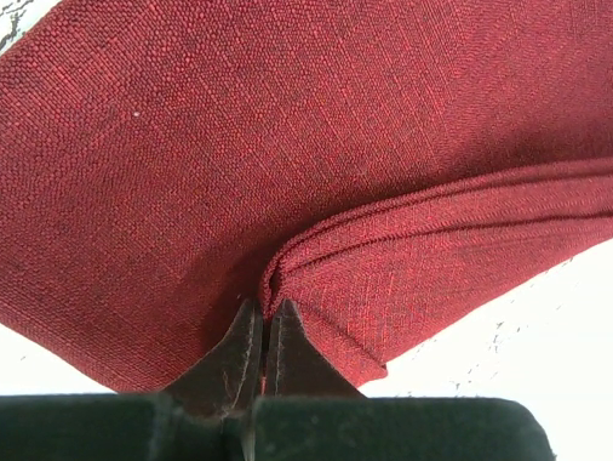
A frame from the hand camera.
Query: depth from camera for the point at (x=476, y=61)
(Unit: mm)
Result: 171 millimeters.
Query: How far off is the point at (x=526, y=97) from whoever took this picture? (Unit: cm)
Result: 18.7 centimeters.
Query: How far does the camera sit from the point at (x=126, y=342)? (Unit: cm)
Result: 15.5 centimeters.
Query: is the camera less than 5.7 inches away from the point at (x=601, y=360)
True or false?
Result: False.
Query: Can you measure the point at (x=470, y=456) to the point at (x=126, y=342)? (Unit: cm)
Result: 14.5 centimeters.
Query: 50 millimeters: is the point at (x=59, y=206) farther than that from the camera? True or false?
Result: True.
